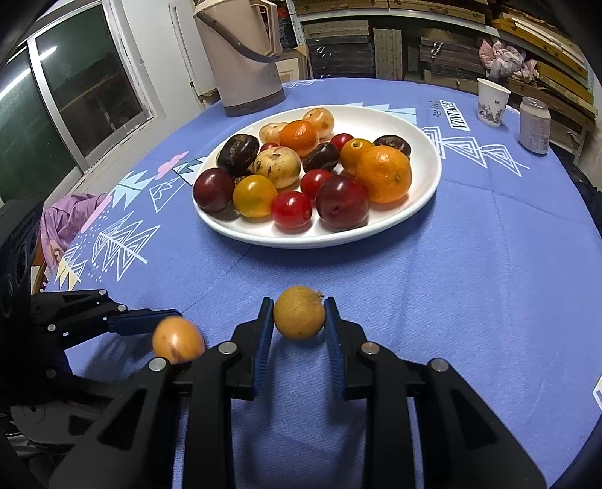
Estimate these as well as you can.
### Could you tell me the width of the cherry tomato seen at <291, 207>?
0.032 meters

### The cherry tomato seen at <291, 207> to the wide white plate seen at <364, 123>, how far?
Straight line: 0.193 meters.

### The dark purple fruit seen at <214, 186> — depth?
Somewhere near 0.177 meters.

